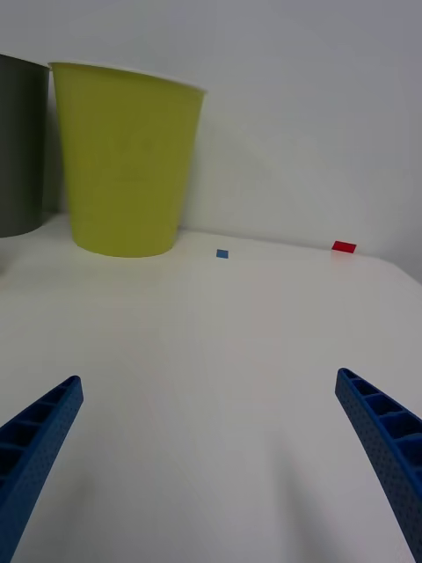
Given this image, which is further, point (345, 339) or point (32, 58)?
point (32, 58)

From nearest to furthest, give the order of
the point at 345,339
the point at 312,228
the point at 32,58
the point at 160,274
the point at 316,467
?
the point at 316,467
the point at 345,339
the point at 160,274
the point at 32,58
the point at 312,228

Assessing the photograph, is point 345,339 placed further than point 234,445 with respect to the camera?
Yes

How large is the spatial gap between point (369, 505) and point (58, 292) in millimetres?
334

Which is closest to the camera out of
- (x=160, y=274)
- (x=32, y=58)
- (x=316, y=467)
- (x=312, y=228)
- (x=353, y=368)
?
(x=316, y=467)

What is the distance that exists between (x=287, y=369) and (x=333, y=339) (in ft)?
0.285

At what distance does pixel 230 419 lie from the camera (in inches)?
9.72

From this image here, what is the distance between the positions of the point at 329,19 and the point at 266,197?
0.899 feet

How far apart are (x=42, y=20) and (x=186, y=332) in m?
0.515

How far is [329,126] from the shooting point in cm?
57.2

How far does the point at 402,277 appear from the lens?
1.925 feet

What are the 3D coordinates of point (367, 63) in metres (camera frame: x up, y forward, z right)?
(0.339, 0.530, 0.244)

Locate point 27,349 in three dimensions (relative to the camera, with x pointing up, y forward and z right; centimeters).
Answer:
(-5.6, 28.3, -15.1)

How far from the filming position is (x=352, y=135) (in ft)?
1.901

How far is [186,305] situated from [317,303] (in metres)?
0.175

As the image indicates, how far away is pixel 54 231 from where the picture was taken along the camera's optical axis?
1.781ft

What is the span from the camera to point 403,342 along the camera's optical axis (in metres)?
0.384

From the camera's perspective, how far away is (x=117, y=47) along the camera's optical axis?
519mm

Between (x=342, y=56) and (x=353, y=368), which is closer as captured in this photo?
(x=353, y=368)

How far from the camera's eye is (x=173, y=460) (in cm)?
21.1

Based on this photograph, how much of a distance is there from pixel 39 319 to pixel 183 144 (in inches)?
11.26

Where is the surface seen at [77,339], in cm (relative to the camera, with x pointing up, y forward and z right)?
(-5.1, 30.5, -11.7)

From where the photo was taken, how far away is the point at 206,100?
554 millimetres
